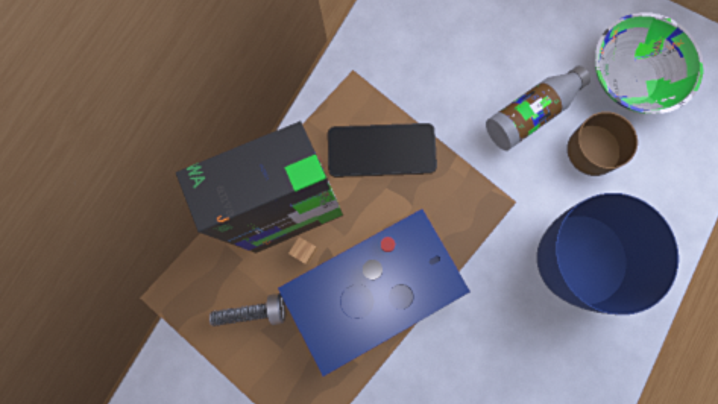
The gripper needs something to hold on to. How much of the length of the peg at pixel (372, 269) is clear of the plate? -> Around 0.6 inches
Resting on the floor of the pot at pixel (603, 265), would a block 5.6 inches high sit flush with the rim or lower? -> No
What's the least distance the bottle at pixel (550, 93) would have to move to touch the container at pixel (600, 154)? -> Around 1.1 inches
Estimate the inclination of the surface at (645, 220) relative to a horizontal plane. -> Around 87°
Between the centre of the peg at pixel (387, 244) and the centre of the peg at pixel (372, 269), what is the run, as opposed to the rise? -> Around 1.4 inches
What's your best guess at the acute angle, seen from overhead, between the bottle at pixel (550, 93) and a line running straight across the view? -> Around 35°
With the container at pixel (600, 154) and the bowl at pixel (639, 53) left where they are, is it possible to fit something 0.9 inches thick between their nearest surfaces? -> No
